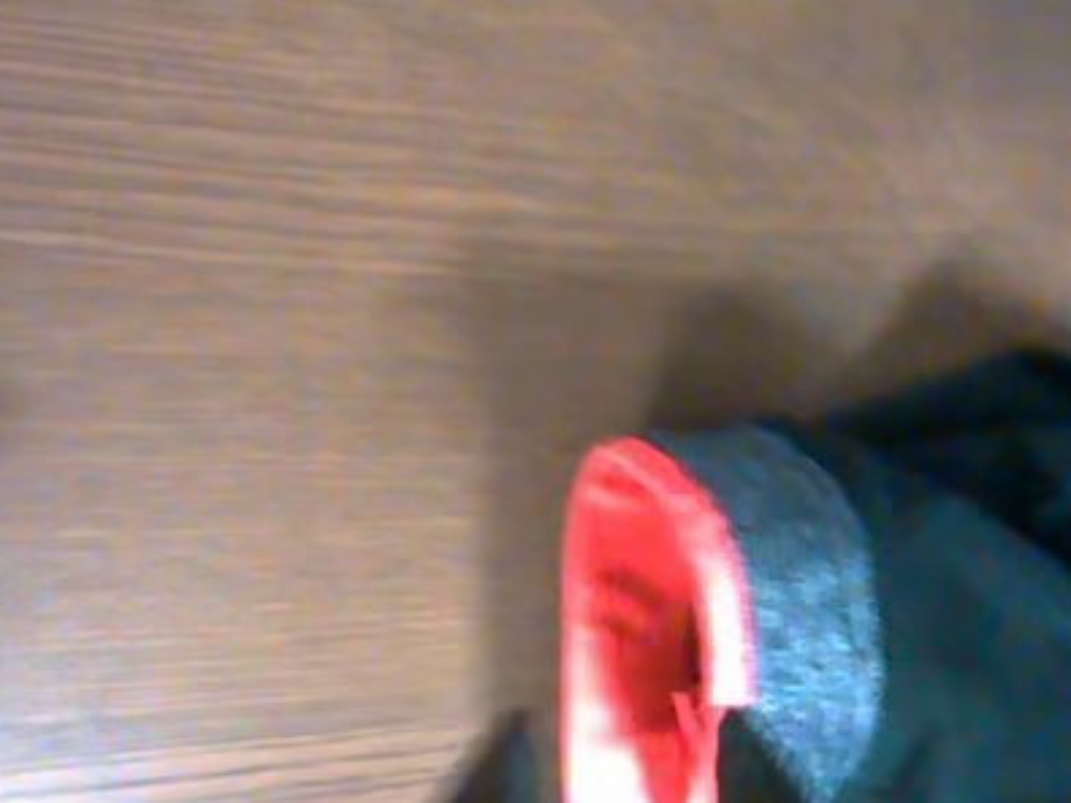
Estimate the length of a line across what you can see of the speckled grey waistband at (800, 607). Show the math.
True size ≈ 8.8 cm
Edge pixels: (738, 428), (856, 766)
Size in pixels = √((856 − 738)² + (766 − 428)²) = 358 px
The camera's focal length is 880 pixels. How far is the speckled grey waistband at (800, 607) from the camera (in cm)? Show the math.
Depth = focal length × true size ÷ size in pixels = 880 × 8.8 ÷ 358 = 21.6 cm
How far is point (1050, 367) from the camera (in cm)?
28.1
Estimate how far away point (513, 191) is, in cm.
25.1
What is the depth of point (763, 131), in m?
0.26
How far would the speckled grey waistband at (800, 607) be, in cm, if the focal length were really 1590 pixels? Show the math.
Depth = focal length × true size ÷ size in pixels = 1590 × 8.8 ÷ 358 = 39.1 cm
